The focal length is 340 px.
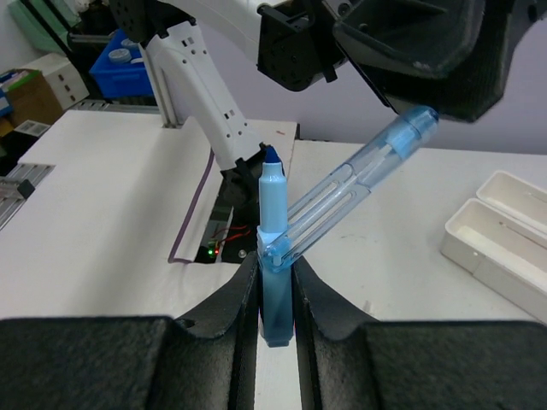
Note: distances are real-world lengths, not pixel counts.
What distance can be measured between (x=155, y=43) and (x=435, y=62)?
0.407 m

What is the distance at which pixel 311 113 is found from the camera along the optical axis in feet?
2.505

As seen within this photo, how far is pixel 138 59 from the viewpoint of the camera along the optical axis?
3.267 feet

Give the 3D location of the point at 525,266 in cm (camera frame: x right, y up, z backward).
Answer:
(38.6, -8.8, -52.4)

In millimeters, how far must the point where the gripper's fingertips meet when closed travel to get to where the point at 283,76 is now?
218

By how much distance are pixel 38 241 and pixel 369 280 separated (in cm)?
57.4

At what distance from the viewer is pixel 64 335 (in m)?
0.033

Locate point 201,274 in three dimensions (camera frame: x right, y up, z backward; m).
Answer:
(-0.125, -0.102, -0.534)

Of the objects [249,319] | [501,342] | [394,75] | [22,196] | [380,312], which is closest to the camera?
[501,342]

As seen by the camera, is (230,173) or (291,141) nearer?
(230,173)

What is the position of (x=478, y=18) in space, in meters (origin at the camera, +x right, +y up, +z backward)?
(0.060, 0.059, -0.101)

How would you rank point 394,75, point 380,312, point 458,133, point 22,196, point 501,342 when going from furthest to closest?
point 458,133 > point 22,196 > point 380,312 > point 394,75 > point 501,342

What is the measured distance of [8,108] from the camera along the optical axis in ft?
6.418

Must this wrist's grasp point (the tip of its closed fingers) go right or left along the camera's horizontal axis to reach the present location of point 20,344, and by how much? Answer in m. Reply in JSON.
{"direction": "left", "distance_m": 0.024}

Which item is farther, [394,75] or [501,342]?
[394,75]

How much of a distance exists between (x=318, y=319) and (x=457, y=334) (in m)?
0.045

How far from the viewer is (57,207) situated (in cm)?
64.1

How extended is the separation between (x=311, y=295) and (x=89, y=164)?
0.766 metres

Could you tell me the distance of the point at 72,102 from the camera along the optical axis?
2.418m

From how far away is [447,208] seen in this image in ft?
2.008

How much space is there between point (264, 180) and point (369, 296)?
433 millimetres

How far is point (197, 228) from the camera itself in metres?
0.597

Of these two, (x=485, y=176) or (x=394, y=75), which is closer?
(x=394, y=75)

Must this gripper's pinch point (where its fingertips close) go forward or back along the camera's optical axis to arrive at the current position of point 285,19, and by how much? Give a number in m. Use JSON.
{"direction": "forward", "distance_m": 0.131}

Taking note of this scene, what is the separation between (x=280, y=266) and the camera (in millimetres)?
119

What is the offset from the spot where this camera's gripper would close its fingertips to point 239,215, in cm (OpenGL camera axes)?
(-6.8, 0.8, -43.2)

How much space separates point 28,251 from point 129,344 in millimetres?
689
